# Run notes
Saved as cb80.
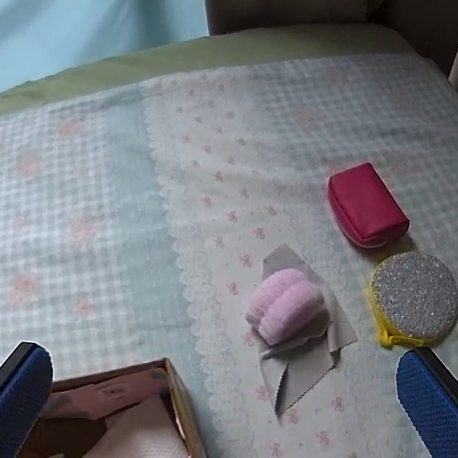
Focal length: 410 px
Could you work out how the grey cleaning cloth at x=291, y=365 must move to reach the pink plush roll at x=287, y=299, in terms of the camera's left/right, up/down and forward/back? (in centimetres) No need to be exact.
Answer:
1 cm left, 7 cm up and 1 cm back.
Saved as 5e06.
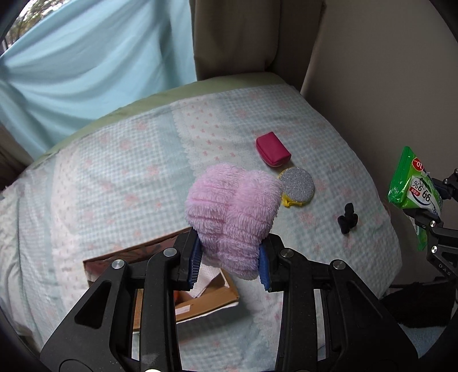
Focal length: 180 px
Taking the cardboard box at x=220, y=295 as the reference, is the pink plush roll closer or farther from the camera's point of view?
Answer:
Closer.
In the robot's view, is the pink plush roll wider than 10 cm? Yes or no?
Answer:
No.
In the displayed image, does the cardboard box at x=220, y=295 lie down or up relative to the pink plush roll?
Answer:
Down.
